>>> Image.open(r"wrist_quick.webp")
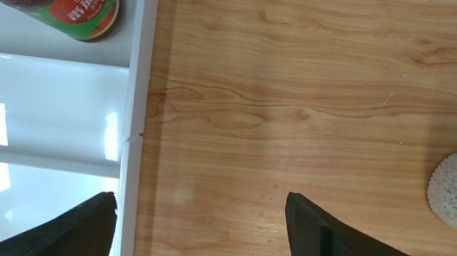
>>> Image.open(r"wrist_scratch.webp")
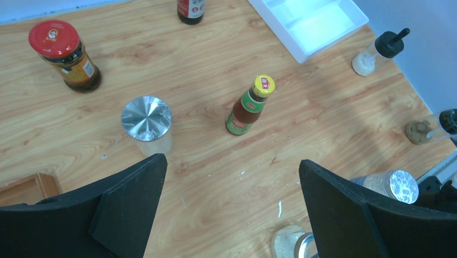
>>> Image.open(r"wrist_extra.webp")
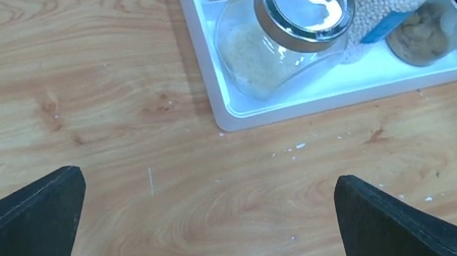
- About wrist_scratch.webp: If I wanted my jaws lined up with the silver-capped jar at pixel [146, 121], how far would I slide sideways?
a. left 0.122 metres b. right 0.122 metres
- a. left 0.122 metres
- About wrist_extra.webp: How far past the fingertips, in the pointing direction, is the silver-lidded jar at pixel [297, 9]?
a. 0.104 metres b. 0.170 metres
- b. 0.170 metres
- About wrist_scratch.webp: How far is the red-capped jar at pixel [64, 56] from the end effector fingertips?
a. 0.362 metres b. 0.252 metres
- a. 0.362 metres
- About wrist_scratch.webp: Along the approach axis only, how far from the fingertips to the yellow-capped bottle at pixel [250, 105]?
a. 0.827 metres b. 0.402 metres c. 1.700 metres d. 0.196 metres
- d. 0.196 metres
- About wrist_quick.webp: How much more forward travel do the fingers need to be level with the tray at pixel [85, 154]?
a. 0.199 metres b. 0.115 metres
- b. 0.115 metres
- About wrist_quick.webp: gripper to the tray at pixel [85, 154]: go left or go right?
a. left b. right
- a. left
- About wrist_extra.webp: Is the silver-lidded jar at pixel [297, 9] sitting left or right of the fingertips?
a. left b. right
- b. right
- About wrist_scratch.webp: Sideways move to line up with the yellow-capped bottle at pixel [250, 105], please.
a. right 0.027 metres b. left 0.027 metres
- a. right 0.027 metres
